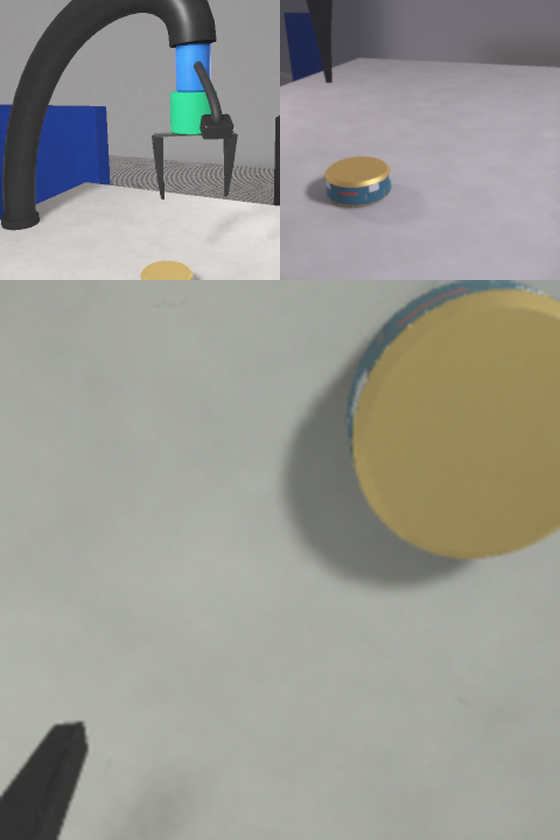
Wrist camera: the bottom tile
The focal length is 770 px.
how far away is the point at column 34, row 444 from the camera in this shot About 28.1 centimeters.
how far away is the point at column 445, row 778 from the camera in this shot About 34.7 centimeters.
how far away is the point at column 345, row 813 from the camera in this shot About 35.7 centimeters.
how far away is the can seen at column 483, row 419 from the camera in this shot About 24.0 centimeters.
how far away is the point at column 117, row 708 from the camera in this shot About 33.1 centimeters.
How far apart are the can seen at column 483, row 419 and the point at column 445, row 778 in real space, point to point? About 17.9 centimeters.
